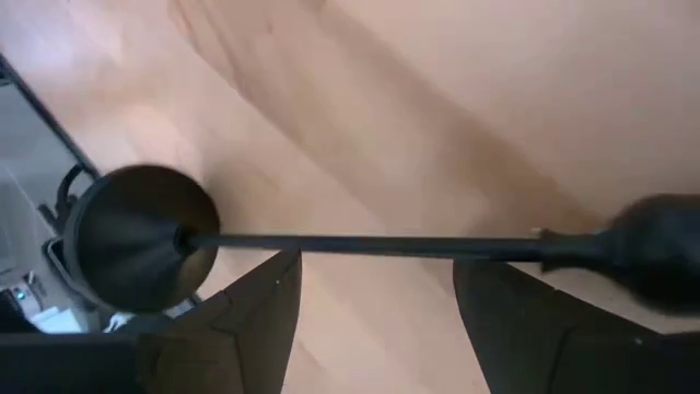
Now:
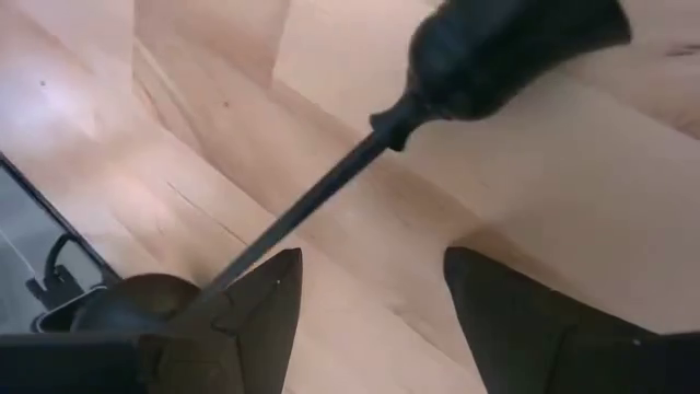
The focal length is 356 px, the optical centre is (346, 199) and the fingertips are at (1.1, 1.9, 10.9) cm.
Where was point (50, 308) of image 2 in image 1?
[60, 233]
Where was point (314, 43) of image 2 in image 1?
out of view
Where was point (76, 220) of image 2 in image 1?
[91, 151]
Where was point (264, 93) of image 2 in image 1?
[315, 16]
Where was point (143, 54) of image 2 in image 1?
out of view
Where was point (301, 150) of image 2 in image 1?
[345, 85]
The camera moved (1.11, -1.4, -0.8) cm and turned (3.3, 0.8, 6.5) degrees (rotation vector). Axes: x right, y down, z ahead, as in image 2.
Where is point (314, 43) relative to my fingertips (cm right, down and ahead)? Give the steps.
Match in image 1: out of view, so can't triangulate
Depth ≈ 11.1 cm
Right of the camera = (x - centre x) · depth / focal length = (314 - 346) · 11.1 / 356 = -1.0 cm
Down from the camera = (y - centre y) · depth / focal length = (43 - 199) · 11.1 / 356 = -4.9 cm
Offset = (right, down, depth) - fingertips = (-1.0, -4.9, 11.1) - (1.1, 1.9, 10.9) = (-2.1, -6.8, 0.2) cm
Between the fingers? no
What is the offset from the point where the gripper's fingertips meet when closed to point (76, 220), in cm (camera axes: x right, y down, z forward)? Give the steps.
Match in image 1: (91, 151)
Lens distortion: small
Corrected for the turn = (91, 151) rotated by (-3.3, -0.8, -6.5) degrees = (82, 201)
Shift in y = 201 - 220 = -19 px
Pixels from centre = 201 - 199 = 2 px
Depth = (focal length · move down - pixels from centre · move ahead) / shift = (356 · (-1.4) - 2 · (-0.8)) / (-19) = (-498.4 - (-1.6)) / (-19) = -496.8 / (-19) = 26.1 cm
Right of the camera ≈ -20.1 cm
Down from the camera ≈ 1.6 cm
Offset = (right, down, depth) - fingertips = (-20.1, 1.6, 26.1) - (1.1, 1.9, 10.9) = (-21.2, -0.3, 15.2) cm
Between the fingers? no
